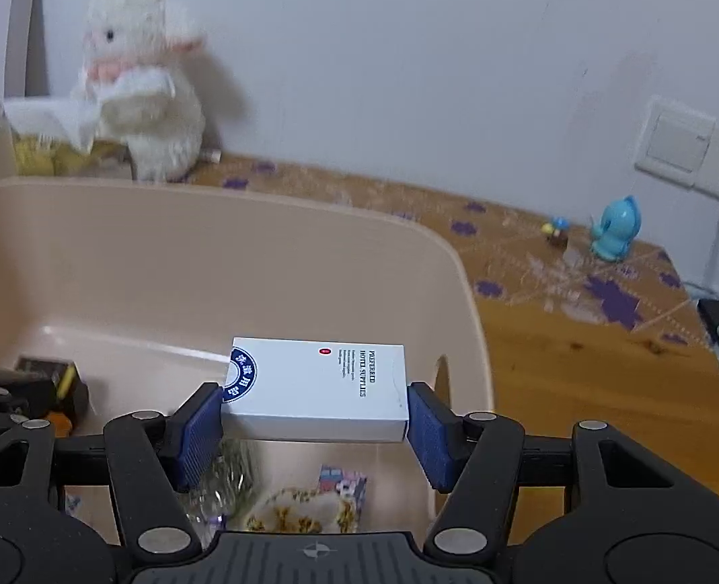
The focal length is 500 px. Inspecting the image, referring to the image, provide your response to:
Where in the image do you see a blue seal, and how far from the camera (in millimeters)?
(245, 374), 144 millimeters

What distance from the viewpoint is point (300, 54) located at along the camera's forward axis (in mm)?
523

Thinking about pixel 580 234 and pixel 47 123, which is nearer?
pixel 47 123

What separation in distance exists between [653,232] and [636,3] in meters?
0.280

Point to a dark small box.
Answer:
[50,376]

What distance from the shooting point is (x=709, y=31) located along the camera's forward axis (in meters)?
0.405

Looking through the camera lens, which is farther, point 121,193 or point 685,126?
point 685,126

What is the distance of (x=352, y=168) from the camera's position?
1.950 ft

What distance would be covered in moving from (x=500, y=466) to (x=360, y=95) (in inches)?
20.69

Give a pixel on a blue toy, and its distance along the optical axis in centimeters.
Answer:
(615, 228), 48.5 centimeters

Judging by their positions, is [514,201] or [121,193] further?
[514,201]

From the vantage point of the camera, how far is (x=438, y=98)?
52.7 centimetres

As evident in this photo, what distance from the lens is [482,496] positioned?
0.071 metres

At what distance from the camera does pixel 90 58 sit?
44.6 cm

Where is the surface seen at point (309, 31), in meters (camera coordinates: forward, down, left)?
(0.505, -0.290, 0.051)

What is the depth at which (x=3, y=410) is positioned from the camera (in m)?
0.136

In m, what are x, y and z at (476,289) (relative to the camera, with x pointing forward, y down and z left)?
(0.432, -0.002, -0.102)

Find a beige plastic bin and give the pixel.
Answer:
(198,238)

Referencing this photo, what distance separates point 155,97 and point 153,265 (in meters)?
0.262

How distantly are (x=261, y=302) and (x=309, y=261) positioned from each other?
0.138ft

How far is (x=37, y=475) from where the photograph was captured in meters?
0.066

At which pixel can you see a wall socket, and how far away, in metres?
(689, 144), 0.481 metres
